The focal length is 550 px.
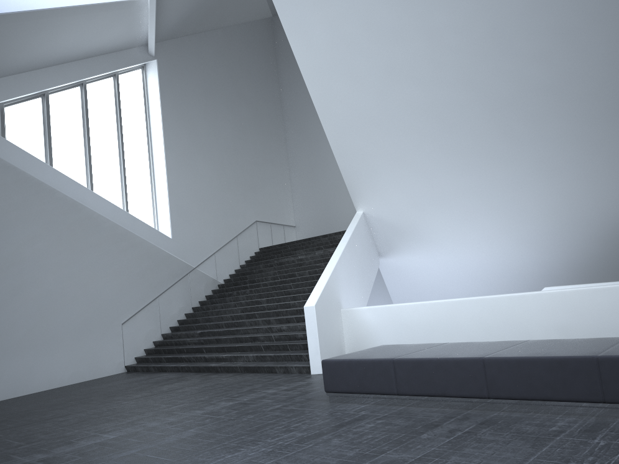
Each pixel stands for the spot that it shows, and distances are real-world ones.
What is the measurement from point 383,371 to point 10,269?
30.4 feet

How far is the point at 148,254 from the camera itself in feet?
53.0

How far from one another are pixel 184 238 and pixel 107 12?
22.9 ft

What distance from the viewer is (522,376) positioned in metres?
5.63

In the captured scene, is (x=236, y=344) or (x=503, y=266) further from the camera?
(x=503, y=266)

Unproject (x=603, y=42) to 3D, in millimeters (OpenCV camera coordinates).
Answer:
(4568, -2942, 8543)

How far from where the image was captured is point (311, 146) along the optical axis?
80.0 feet

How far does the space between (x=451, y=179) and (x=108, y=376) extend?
32.3 ft

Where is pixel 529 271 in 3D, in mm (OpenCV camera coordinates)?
(5725, 1034, 14291)

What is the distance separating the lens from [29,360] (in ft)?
40.1

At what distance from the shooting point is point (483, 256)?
14778mm

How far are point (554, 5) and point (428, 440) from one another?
22.7 feet

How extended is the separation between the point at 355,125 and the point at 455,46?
357cm

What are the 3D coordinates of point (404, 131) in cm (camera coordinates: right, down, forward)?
(214, -226, 1239)

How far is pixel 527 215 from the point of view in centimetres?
1260

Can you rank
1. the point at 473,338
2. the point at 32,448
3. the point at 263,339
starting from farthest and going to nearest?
the point at 263,339 → the point at 473,338 → the point at 32,448

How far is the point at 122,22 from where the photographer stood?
1502 centimetres

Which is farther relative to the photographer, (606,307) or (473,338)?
(473,338)

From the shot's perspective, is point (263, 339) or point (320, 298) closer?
point (320, 298)

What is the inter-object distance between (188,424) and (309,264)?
34.1ft

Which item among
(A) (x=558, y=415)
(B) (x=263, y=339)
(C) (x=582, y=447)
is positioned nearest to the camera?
(C) (x=582, y=447)

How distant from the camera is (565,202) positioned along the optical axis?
11.7m

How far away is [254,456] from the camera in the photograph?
517 centimetres
